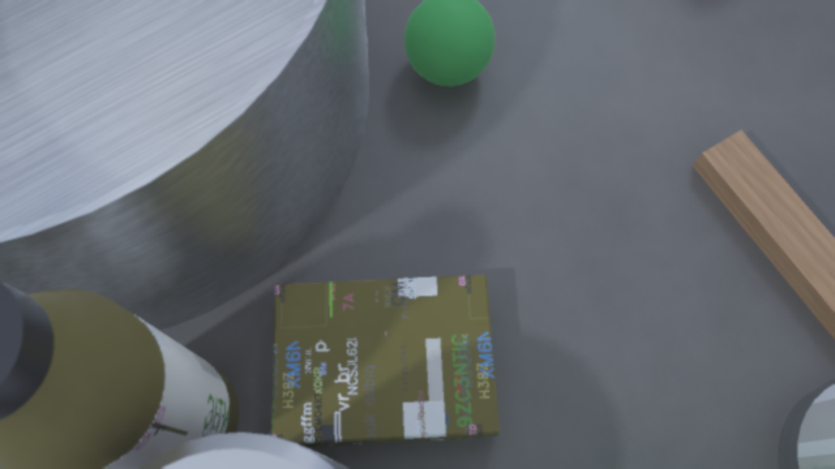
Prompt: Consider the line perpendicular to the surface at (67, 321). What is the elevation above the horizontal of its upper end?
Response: 20°

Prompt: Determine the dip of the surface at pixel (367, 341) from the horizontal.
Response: 0°

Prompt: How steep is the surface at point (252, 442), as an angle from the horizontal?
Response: 45°

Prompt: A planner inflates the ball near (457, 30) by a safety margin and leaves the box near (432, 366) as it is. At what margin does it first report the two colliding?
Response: 8.7 cm

